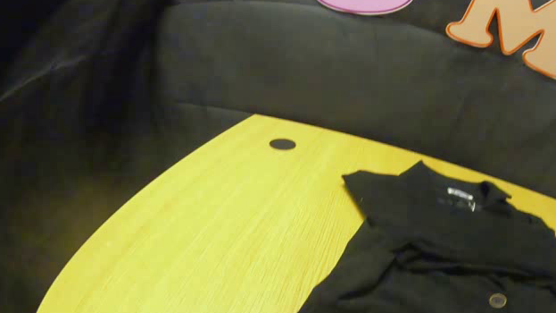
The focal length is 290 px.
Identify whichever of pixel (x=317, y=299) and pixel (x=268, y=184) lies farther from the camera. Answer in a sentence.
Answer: Between pixel (x=268, y=184) and pixel (x=317, y=299), the one that lies farther from the camera is pixel (x=268, y=184).
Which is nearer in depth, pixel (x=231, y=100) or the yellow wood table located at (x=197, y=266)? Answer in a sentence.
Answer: The nearer to the camera, of pixel (x=231, y=100) and the yellow wood table located at (x=197, y=266), is the yellow wood table located at (x=197, y=266).
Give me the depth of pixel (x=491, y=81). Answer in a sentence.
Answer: The distance between the lens and pixel (x=491, y=81) is 0.499 metres.
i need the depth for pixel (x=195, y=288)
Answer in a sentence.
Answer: By my estimate, pixel (x=195, y=288) is 0.245 metres from the camera.
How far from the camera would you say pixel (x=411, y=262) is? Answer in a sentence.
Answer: From the lens, pixel (x=411, y=262) is about 0.250 metres away.
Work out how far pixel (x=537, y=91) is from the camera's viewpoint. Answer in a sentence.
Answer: Pixel (x=537, y=91) sits 0.448 metres from the camera.
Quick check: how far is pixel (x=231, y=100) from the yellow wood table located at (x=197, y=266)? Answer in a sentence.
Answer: The distance separating pixel (x=231, y=100) and the yellow wood table located at (x=197, y=266) is roughly 0.567 metres.
